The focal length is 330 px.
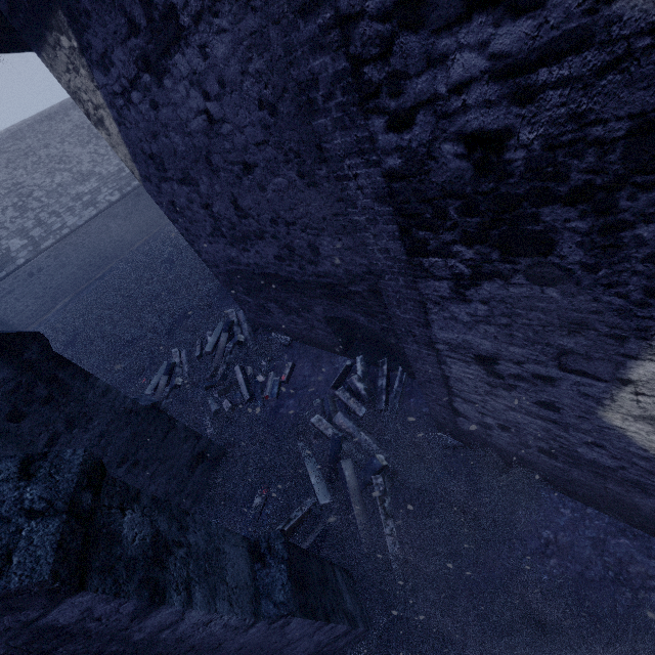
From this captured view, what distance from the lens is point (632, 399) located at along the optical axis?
2.36 meters

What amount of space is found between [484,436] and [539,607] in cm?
171

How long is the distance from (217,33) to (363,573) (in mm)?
5952

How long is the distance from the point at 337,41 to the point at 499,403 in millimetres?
3400

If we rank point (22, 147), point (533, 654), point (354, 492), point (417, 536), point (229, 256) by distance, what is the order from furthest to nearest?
point (22, 147)
point (229, 256)
point (354, 492)
point (417, 536)
point (533, 654)

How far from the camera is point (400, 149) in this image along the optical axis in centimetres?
203

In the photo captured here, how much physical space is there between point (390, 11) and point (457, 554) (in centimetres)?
493

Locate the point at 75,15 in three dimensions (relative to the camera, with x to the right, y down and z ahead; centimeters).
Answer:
(-311, -384, 403)

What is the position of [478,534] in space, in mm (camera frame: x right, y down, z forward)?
(1828, 2509, 3965)

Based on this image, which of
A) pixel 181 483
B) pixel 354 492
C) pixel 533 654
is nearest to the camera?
pixel 533 654

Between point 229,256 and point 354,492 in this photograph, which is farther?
point 229,256

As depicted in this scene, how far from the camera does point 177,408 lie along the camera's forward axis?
798 cm

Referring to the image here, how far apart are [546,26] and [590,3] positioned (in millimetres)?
138

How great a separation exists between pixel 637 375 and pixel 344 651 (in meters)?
4.20

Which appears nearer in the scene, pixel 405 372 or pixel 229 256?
pixel 405 372

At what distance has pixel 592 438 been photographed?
296 cm

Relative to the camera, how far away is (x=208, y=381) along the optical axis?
8094mm

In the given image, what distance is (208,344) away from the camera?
909 centimetres

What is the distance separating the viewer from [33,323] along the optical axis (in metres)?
20.2

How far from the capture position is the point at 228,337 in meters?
9.27

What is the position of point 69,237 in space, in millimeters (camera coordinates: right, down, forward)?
(-16521, -5725, 20938)

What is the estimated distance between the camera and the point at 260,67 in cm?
300
